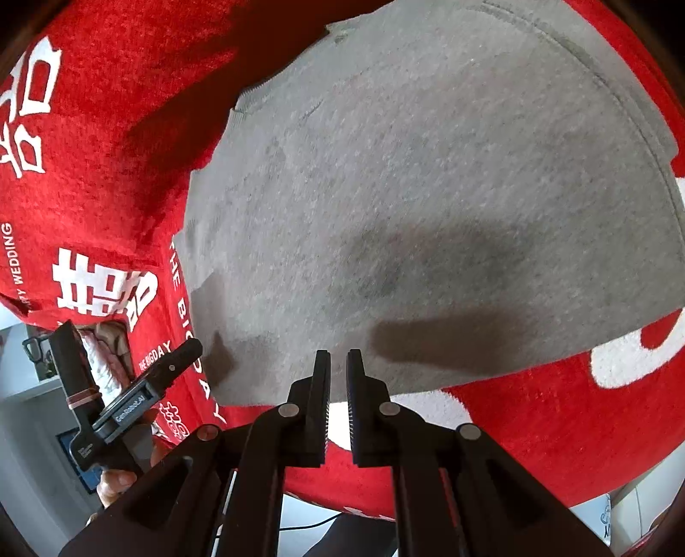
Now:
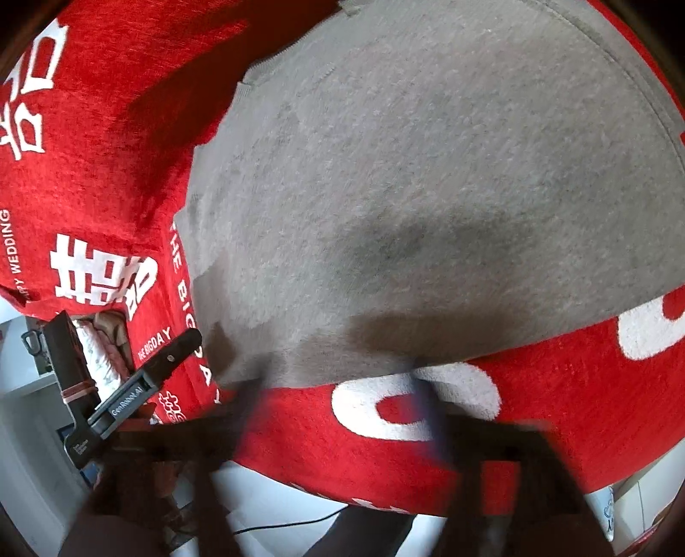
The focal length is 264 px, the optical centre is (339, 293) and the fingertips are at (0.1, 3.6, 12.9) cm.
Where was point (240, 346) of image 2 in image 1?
[237, 364]
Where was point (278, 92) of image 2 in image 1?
[269, 122]
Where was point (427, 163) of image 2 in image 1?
[404, 207]
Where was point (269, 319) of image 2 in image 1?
[263, 343]
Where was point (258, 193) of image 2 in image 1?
[250, 227]
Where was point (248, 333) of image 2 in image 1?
[244, 353]
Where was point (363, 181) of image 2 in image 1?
[344, 225]
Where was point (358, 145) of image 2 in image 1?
[341, 187]
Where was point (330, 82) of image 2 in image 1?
[316, 118]
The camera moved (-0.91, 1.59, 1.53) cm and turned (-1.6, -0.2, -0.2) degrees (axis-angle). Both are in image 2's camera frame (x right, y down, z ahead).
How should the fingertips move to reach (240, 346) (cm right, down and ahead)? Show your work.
Same point in image 1: (237, 364)
Lens distortion: too large to triangulate
Depth ≈ 21.2 cm
Right of the camera ≈ -8.5 cm
Down from the camera ≈ 4.6 cm
Offset = (right, down, depth) - fingertips = (-8.5, 4.6, 21.2) - (0.1, 3.6, 12.9) = (-8.6, 1.0, 8.3) cm
Is that point where the fingertips would close? no
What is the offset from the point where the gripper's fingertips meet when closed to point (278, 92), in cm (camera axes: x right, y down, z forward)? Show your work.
Same point in image 1: (269, 122)
Lens distortion: too large to triangulate
Depth ≈ 15.9 cm
Right of the camera ≈ -4.8 cm
Down from the camera ≈ -15.8 cm
Offset = (right, down, depth) - fingertips = (-4.8, -15.8, 15.9) - (0.1, 3.6, 12.9) = (-4.9, -19.4, 3.0) cm
Is that point where the fingertips would close? no
